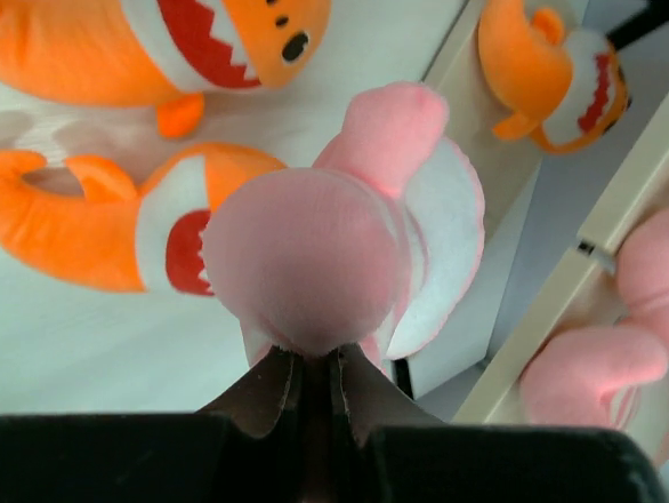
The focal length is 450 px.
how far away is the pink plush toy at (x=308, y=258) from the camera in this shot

Approximately 0.116 m.

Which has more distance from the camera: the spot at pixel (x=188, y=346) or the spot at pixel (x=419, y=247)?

The spot at pixel (x=188, y=346).

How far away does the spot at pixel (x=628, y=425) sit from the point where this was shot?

Approximately 0.307 m.

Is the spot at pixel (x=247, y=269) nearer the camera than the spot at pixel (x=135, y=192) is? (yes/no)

Yes.

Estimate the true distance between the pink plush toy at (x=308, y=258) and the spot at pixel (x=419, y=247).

Approximately 0.065 m.

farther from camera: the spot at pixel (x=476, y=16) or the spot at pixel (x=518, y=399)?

The spot at pixel (x=476, y=16).

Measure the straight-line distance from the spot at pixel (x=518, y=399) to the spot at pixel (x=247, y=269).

Approximately 0.280 m.

